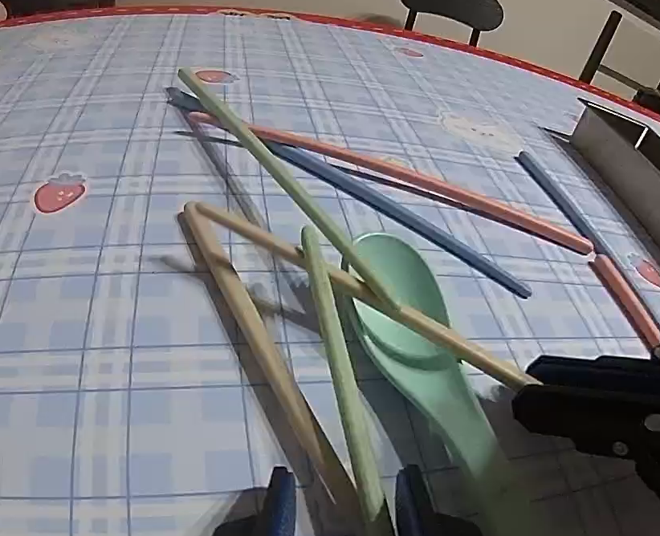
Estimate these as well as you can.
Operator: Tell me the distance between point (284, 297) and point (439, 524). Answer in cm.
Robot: 10.7
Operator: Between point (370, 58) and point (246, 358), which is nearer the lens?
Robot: point (246, 358)
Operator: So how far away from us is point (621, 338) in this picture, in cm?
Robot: 20.5
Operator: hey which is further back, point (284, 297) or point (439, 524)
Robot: point (284, 297)
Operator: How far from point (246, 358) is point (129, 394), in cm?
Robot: 3.9
